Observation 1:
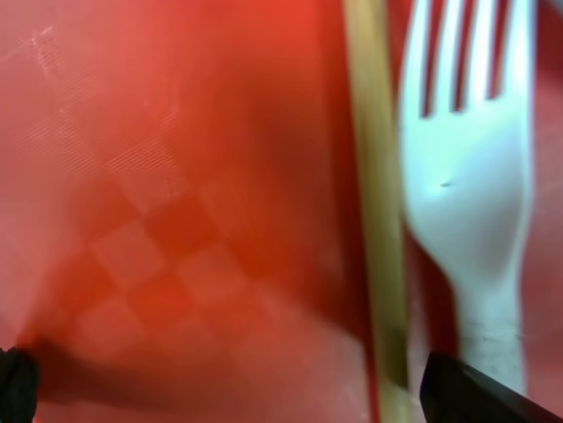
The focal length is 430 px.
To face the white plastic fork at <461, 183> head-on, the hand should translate 5 centimeters to the right and 4 centimeters up.
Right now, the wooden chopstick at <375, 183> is 5 centimeters from the gripper tips.
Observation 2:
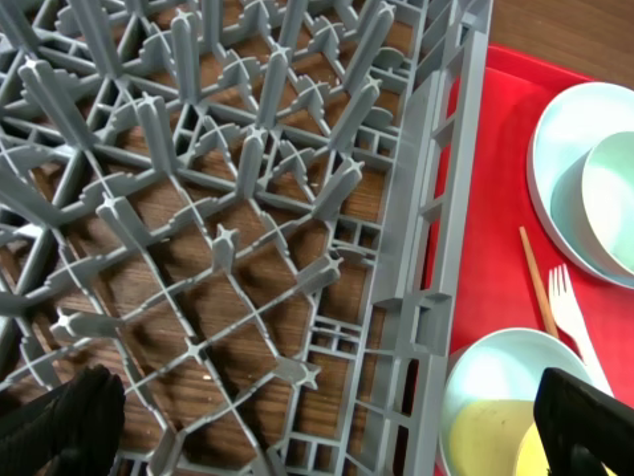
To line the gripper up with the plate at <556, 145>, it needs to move 19 centimeters to the right.
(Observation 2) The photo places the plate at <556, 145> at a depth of 37 centimeters.
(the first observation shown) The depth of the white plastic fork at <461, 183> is 9 centimeters.
